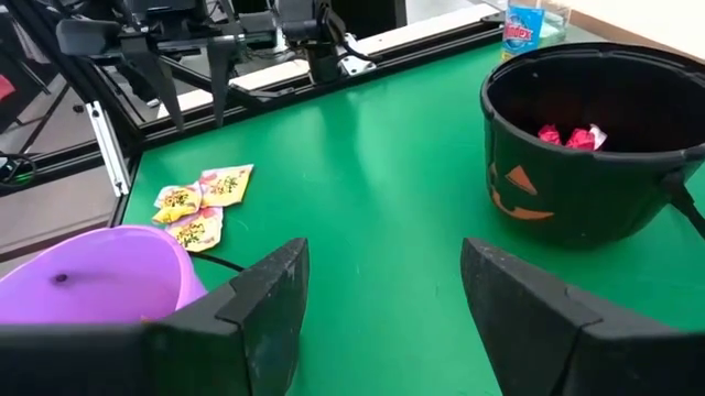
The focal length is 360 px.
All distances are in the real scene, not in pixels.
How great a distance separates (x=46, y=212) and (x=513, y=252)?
231.0 centimetres

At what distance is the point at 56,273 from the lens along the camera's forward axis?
277mm

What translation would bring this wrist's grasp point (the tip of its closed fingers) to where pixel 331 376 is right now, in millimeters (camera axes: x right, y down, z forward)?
(-28, 135, 195)

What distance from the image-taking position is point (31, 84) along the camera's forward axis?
10.218ft

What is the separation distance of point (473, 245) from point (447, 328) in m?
0.244

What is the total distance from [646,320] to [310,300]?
322mm

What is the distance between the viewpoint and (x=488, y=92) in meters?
0.327

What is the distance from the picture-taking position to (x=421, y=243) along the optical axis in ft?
1.250

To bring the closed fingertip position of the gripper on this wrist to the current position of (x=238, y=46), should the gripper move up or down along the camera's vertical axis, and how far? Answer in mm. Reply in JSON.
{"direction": "up", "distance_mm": 162}

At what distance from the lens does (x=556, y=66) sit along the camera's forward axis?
358 millimetres

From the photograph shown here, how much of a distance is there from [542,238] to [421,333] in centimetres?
15.0

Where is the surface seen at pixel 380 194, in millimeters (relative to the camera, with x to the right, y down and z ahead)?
(36, -3, 443)

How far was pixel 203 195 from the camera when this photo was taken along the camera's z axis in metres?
0.491

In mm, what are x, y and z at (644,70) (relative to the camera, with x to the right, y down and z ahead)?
(269, -115, 325)

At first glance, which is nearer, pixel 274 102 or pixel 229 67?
pixel 229 67

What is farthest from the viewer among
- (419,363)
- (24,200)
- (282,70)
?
(24,200)

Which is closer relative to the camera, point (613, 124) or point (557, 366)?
point (557, 366)

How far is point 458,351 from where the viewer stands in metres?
0.299

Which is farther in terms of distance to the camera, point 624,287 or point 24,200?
point 24,200

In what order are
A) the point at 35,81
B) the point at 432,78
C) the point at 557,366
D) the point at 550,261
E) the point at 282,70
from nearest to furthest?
the point at 557,366, the point at 550,261, the point at 432,78, the point at 282,70, the point at 35,81

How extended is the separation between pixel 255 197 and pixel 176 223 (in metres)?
0.105

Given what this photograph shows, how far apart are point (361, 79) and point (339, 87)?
4.2 centimetres

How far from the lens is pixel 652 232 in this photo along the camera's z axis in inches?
13.37

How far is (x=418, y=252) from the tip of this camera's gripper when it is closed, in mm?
275

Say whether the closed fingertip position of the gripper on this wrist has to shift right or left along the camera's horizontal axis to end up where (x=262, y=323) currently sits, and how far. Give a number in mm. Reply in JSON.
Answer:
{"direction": "left", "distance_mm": 27}

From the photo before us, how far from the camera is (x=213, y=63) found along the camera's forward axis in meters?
0.339

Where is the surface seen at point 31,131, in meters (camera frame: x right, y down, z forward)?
(-2.423, -0.492, 2.694)
